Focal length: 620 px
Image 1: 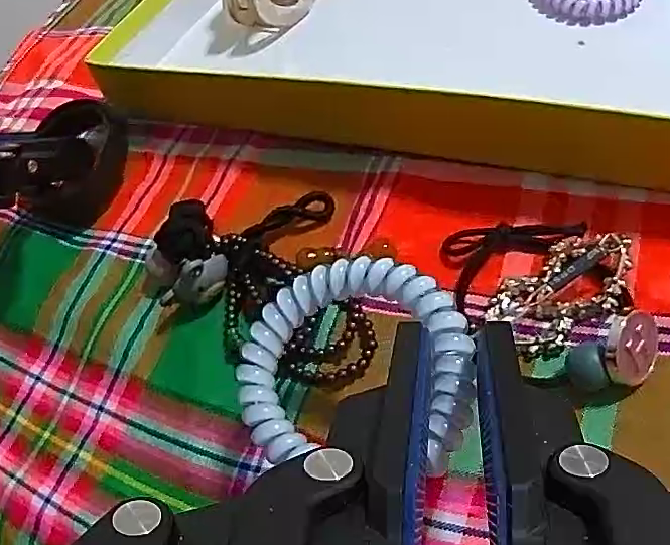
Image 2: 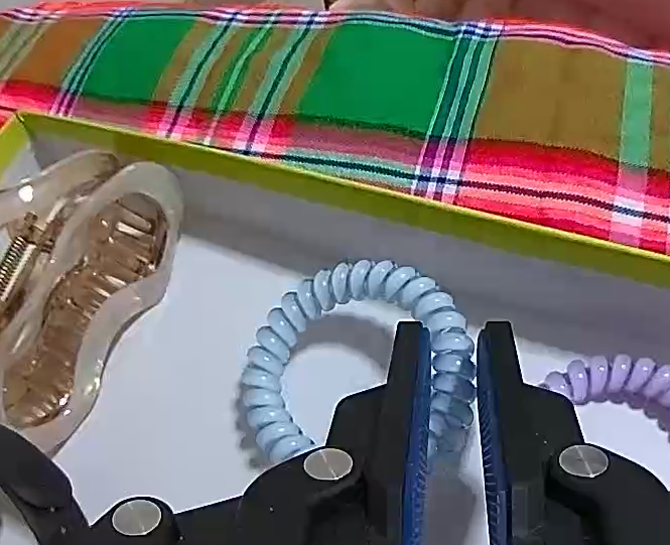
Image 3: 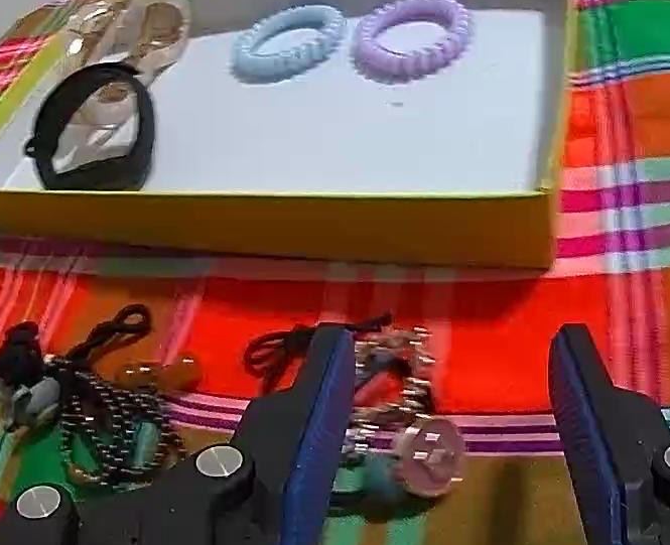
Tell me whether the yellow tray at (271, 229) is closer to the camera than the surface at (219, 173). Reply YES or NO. YES
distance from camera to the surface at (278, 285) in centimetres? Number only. 19.8
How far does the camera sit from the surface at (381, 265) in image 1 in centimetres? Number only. 13.9
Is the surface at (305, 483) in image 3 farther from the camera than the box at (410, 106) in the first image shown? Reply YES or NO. NO
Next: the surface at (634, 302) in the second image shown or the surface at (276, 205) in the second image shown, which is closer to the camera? surface at (634, 302) in the second image shown
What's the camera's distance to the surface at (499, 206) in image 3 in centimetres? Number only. 15.2
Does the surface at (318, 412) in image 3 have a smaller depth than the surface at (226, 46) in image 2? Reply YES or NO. YES
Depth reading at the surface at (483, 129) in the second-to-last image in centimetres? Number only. 17.5
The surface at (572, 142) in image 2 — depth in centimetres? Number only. 16.4
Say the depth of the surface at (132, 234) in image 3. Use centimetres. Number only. 22.2
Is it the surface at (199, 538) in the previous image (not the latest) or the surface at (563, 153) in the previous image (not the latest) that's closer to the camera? surface at (199, 538) in the previous image (not the latest)
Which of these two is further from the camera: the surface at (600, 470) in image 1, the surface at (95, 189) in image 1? surface at (95, 189) in image 1
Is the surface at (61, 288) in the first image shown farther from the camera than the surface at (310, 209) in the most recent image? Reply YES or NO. YES
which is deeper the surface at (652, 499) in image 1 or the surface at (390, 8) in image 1 surface at (390, 8) in image 1
